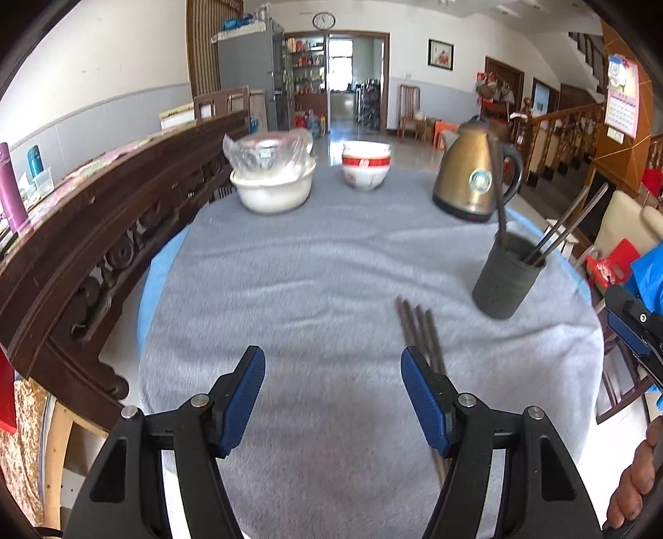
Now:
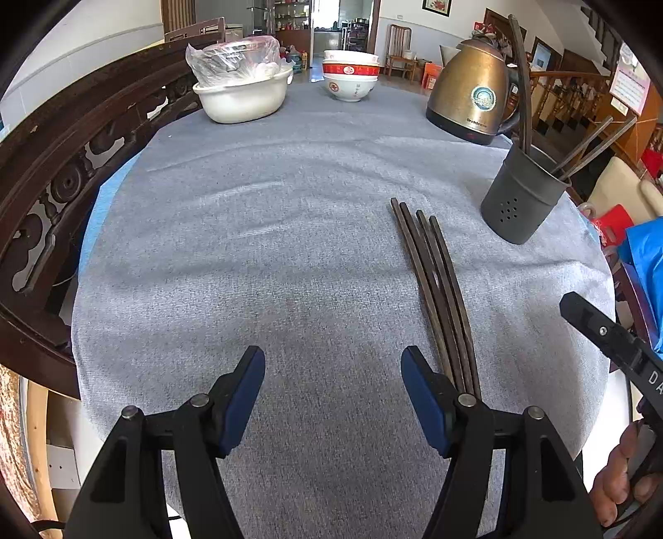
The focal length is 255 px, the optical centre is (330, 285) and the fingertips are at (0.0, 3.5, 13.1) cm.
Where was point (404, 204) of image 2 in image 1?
[406, 301]
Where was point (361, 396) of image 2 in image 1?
[370, 441]
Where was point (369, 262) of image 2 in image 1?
[379, 348]
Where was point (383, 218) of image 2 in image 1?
[390, 313]
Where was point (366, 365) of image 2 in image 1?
[374, 421]
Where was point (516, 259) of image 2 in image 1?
[498, 334]
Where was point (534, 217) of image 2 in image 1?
[514, 298]
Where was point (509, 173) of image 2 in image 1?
[492, 266]
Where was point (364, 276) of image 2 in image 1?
[375, 359]
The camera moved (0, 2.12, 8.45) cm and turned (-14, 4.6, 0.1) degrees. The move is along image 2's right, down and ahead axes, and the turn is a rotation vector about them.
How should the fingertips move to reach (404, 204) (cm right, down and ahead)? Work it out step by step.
Match in image 1: (406, 301)
Lens distortion: too large to triangulate
Depth ≈ 23.9 cm
Right of the camera ≈ 7.4 cm
Down from the camera ≈ -8.1 cm
Offset = (right, down, depth) - fingertips = (7.4, -8.1, 23.9) - (0.0, 3.5, 13.1) = (7.4, -11.6, 10.8) cm
Is that point where the fingertips would close? no
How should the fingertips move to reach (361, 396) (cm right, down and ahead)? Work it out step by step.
Match in image 1: (370, 441)
Lens distortion: too large to triangulate
Depth ≈ 15.1 cm
Right of the camera ≈ 1.9 cm
Down from the camera ≈ 7.1 cm
Offset = (right, down, depth) - fingertips = (1.9, 7.1, 15.1) - (0.0, 3.5, 13.1) = (1.9, 3.6, 2.0) cm
Is that point where the fingertips would close? no
